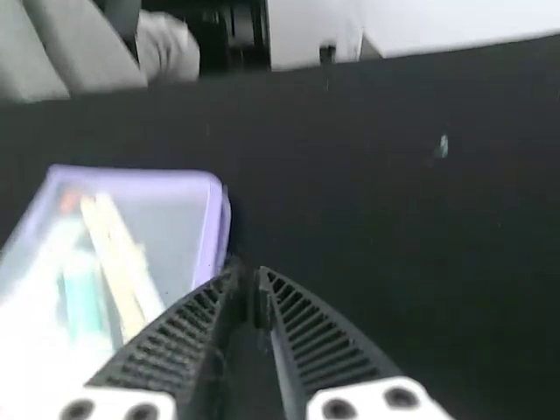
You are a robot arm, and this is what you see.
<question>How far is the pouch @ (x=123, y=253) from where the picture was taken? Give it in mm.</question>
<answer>Roughly 246 millimetres</answer>
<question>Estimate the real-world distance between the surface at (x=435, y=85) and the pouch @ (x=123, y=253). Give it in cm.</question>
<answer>Roughly 26.6 centimetres</answer>
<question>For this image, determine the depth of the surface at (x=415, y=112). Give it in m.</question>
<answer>Roughly 0.301 metres</answer>
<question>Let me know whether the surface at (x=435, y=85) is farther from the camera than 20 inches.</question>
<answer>Nope</answer>
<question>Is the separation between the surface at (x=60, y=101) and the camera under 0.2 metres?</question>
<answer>Nope</answer>
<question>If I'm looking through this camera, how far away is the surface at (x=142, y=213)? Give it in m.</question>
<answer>Roughly 0.267 metres</answer>
